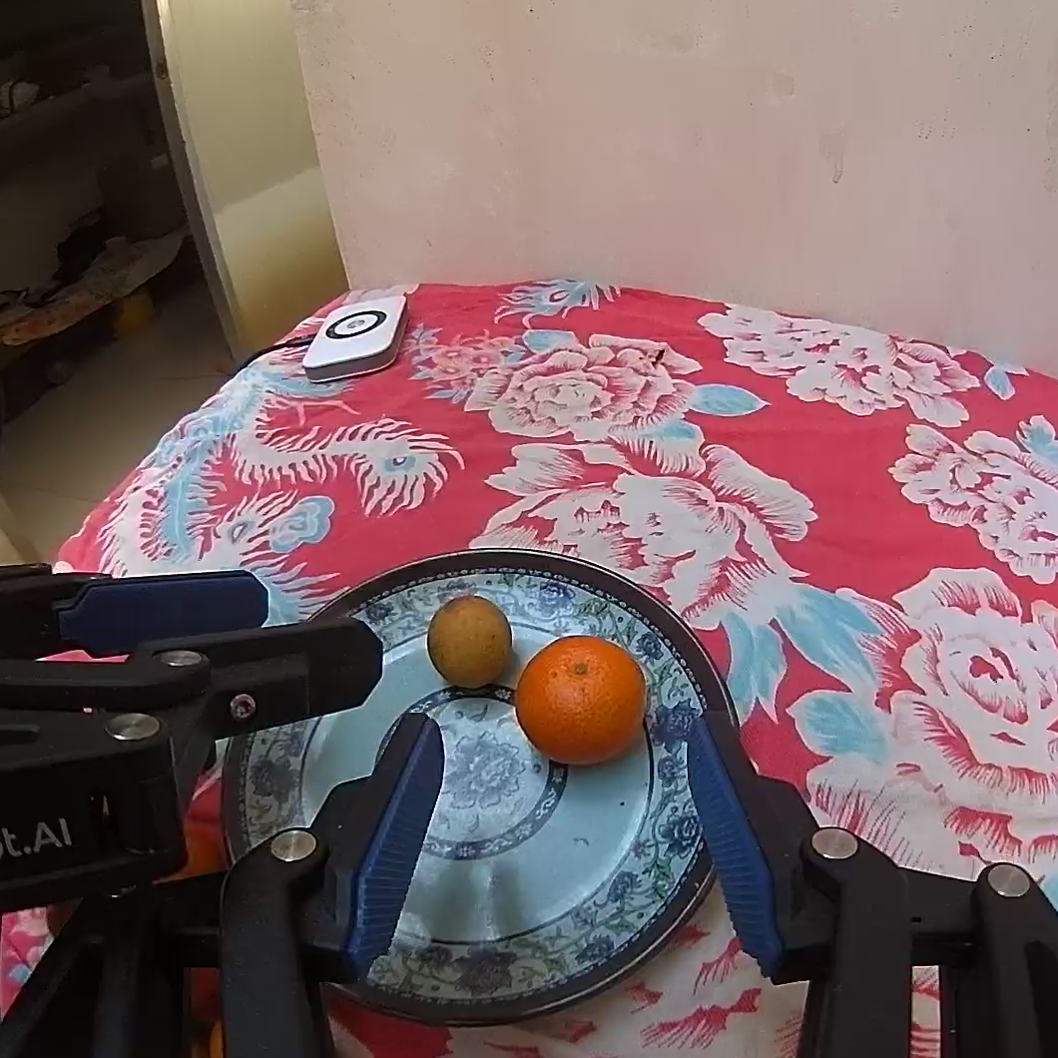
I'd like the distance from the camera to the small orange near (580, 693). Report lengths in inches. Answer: About 6.0 inches.
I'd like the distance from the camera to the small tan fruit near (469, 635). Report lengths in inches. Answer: About 6.9 inches.
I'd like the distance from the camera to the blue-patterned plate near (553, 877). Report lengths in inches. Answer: About 5.7 inches.
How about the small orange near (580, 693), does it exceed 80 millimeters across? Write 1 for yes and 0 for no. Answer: 0
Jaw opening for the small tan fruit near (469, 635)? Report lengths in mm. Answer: Probably around 25 millimeters.
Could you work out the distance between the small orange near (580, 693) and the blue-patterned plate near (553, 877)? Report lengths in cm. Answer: Close to 4.9 centimeters.
